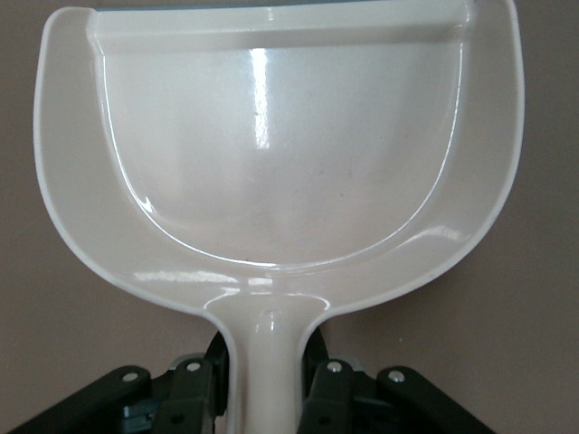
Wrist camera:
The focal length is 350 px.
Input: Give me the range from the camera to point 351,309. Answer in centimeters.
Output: 14 cm
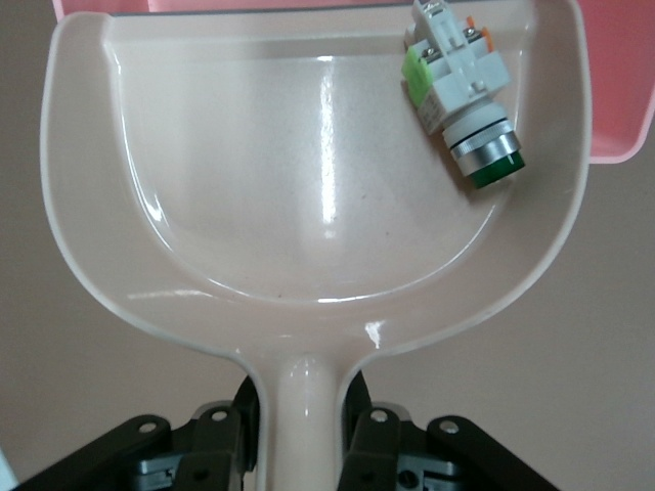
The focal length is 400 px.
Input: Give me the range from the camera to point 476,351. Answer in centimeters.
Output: 41 cm
